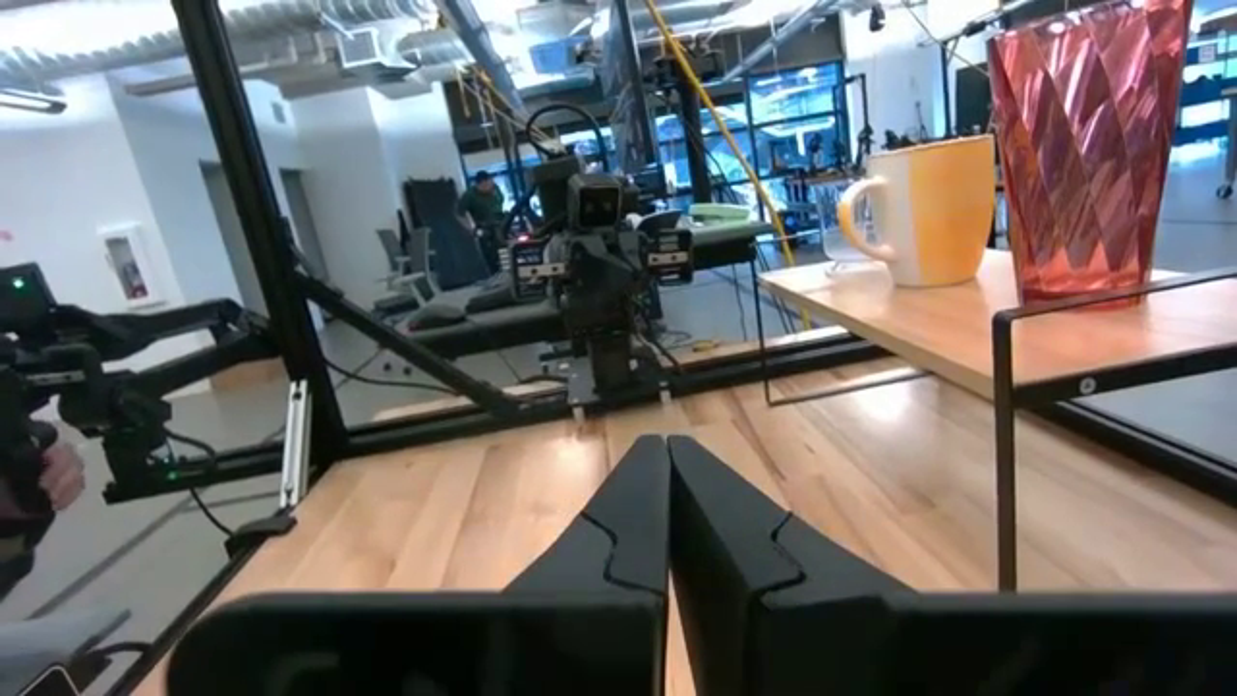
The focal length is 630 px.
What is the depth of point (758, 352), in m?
0.831
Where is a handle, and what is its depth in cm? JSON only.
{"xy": [882, 252], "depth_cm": 48.2}
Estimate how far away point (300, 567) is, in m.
0.529
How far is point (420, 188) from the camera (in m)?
4.669
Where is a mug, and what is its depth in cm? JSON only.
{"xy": [930, 184], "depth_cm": 44.8}
